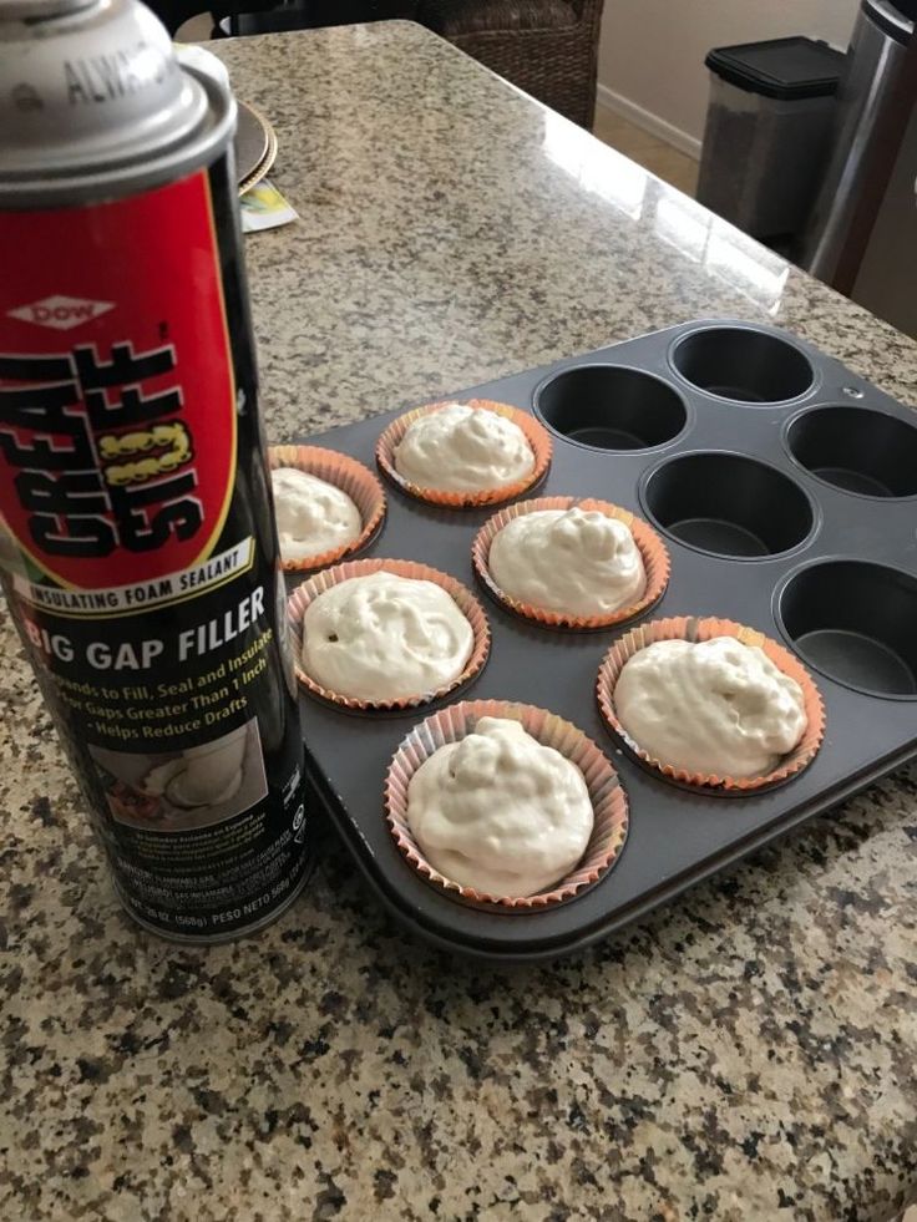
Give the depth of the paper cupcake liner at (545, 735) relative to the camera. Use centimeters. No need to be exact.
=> 43 cm
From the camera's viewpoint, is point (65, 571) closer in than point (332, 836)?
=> yep
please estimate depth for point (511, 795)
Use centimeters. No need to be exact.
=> 41 cm
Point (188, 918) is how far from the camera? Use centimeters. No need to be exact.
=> 40 cm
